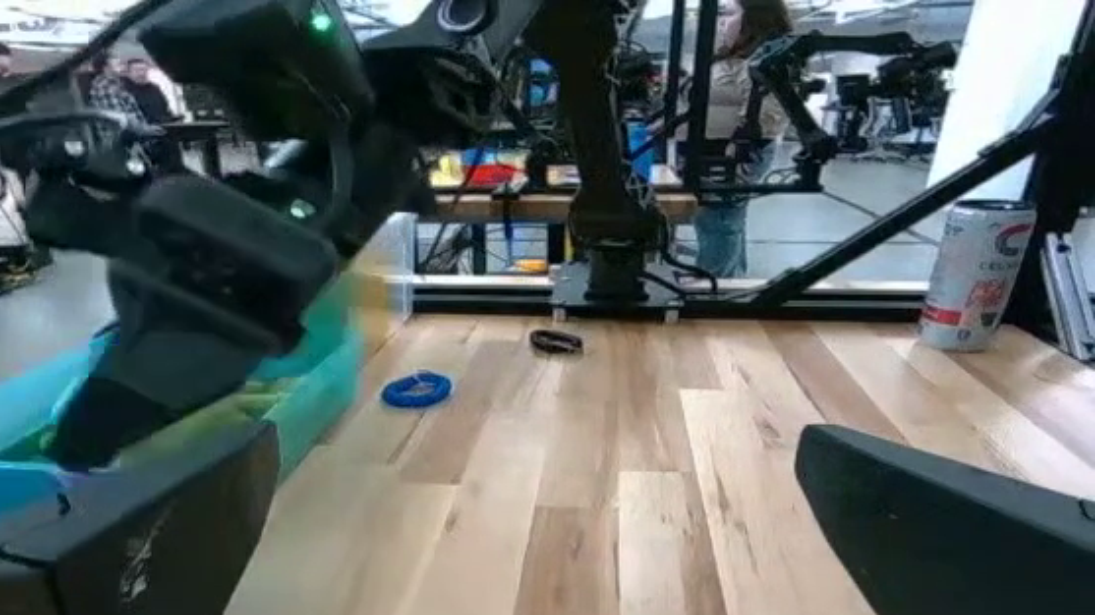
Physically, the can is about 153 mm in length.
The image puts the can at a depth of 627 mm.
